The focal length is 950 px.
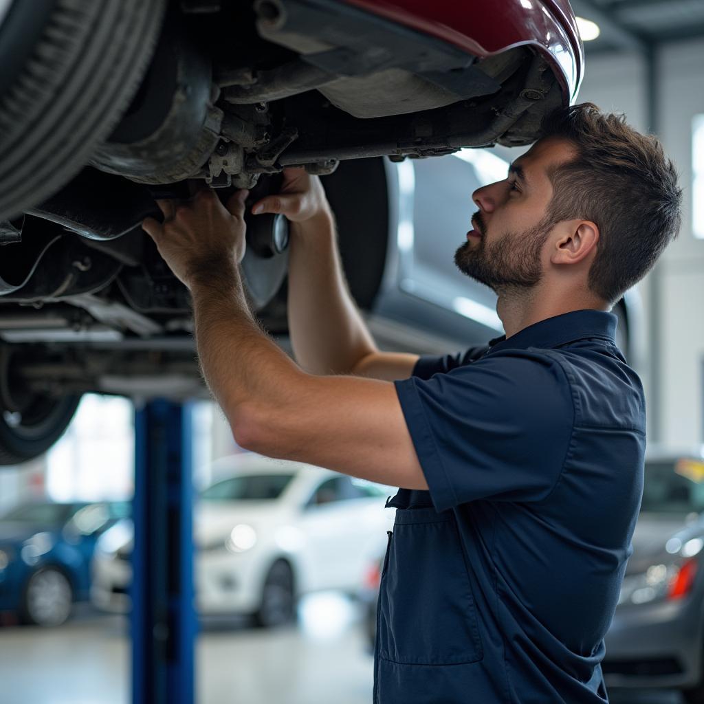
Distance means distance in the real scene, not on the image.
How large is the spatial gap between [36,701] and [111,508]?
130 inches

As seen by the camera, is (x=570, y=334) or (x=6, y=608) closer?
(x=570, y=334)

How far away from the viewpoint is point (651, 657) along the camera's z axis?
12.2 feet

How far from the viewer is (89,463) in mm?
13195

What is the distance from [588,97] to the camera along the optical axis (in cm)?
1211

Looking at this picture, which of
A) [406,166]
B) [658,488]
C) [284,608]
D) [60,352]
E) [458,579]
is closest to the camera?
[458,579]

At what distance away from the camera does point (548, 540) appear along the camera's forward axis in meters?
1.25

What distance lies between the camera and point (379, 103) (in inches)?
50.1

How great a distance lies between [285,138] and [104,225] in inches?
12.0

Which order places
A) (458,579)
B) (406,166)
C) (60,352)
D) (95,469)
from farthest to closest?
(95,469)
(60,352)
(406,166)
(458,579)

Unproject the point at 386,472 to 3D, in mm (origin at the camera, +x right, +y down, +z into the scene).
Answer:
(43, 152, 1191)

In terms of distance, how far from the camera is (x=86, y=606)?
25.7 ft

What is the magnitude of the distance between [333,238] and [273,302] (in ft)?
1.45

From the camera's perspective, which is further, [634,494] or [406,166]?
[406,166]

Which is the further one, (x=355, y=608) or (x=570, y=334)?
(x=355, y=608)

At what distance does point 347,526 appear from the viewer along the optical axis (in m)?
6.96

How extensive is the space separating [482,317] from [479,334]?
3.0 inches

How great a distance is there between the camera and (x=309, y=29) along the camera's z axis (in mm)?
984

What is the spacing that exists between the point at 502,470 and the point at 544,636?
0.80 feet

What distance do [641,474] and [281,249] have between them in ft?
2.53

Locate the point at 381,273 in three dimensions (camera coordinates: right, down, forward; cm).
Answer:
(7, -18, 222)

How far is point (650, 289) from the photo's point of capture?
11461 mm

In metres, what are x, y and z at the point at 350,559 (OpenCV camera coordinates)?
(-0.01, 1.54, 7.01)
